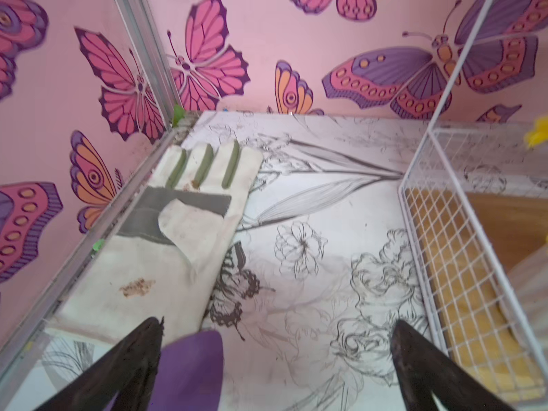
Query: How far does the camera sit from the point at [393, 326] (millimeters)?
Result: 189 mm
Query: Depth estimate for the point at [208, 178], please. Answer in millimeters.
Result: 304 mm
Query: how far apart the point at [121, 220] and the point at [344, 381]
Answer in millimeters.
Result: 272 mm
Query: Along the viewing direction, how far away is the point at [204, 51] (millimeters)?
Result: 403 mm
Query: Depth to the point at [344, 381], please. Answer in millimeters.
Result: 169 mm
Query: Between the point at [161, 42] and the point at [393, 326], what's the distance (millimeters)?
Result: 520 mm
